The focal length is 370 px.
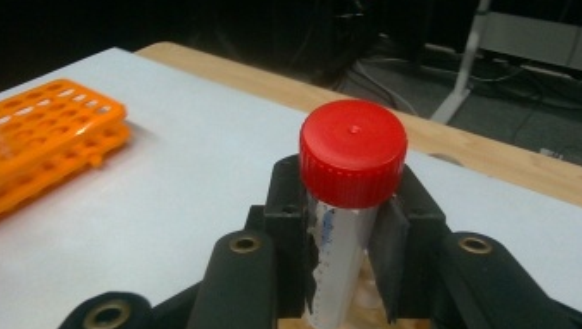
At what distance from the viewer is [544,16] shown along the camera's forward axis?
1.541 meters

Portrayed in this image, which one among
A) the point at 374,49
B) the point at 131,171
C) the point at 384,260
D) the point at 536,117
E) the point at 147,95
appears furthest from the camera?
the point at 374,49

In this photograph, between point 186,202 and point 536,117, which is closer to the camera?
point 186,202

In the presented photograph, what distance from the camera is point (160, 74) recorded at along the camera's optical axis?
1.795 feet

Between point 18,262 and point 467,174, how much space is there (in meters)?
0.406

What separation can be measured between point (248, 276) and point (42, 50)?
1291mm

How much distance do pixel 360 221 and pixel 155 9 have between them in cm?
160.1

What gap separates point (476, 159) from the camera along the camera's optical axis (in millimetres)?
415

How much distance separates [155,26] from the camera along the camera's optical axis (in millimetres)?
1478

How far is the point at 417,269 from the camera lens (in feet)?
0.250

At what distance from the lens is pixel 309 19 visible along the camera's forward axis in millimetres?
1512

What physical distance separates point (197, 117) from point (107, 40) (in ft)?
3.407

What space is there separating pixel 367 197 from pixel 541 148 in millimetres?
1619

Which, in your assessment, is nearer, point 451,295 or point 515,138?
point 451,295

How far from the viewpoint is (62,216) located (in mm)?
337

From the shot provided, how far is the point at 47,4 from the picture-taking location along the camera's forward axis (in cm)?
107.0

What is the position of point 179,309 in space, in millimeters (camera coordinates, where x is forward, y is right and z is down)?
(65, -19, 25)

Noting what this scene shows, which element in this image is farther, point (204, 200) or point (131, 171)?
point (131, 171)

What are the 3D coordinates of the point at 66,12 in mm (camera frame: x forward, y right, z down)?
(1126, -669, -452)

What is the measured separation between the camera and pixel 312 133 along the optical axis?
0.244 feet

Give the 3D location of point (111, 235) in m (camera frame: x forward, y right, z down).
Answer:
(0.320, -0.153, 0.060)

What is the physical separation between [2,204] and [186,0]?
1412 mm

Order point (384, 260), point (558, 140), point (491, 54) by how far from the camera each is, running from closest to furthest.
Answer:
point (384, 260), point (558, 140), point (491, 54)
